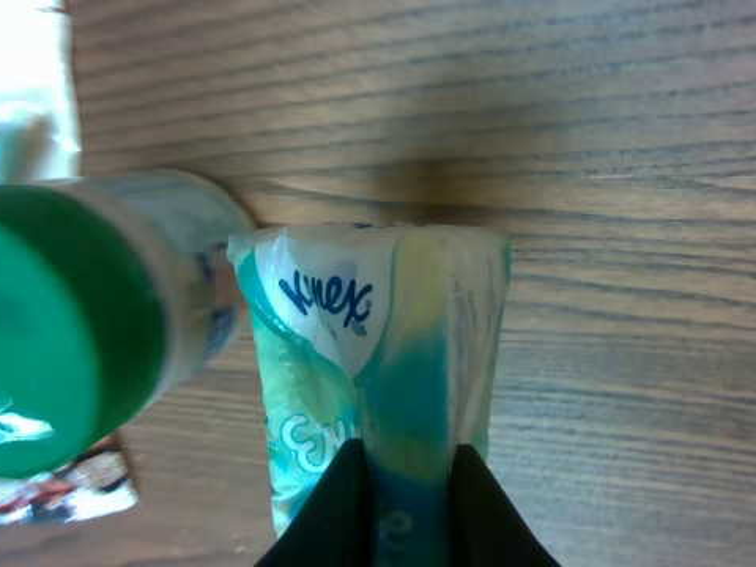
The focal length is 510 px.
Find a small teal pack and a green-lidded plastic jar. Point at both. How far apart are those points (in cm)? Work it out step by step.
Small teal pack: at (375, 300), depth ≈ 8.2 cm
Green-lidded plastic jar: at (85, 304), depth ≈ 10.5 cm
Difference across the image ≈ 6.3 cm
Depth difference = 10.5 - 8.2 = 2.3 cm
Straight-line distance = √(difference across the image² + depth difference²) = √(6.3² + 2.3²) = 6.7 cm
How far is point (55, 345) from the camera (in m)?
0.105
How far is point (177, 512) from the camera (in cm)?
22.5
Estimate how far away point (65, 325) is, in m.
0.103
